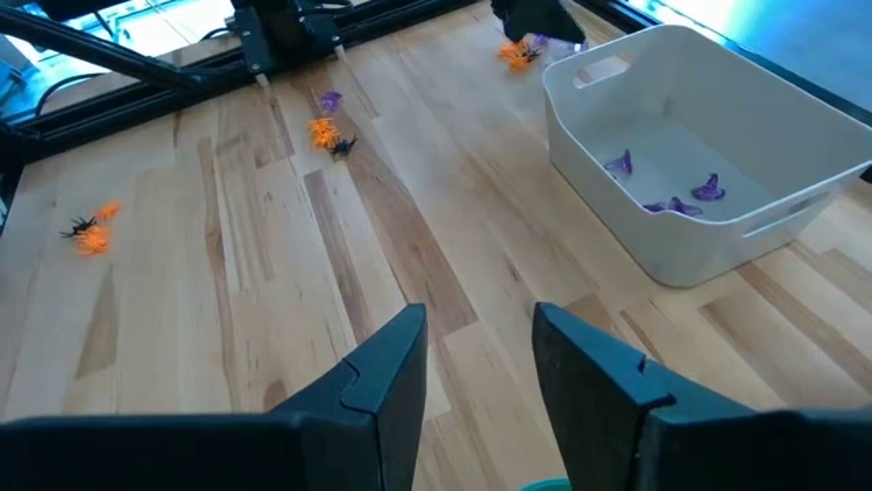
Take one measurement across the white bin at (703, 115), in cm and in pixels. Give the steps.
True size ≈ 20.1 cm
Opposite edges: (620, 39), (790, 238)
Size in pixels = √((790 − 620)² + (238 − 39)²) = 262 px
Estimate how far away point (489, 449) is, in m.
0.266
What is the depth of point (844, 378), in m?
0.260
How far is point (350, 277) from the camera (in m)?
0.361
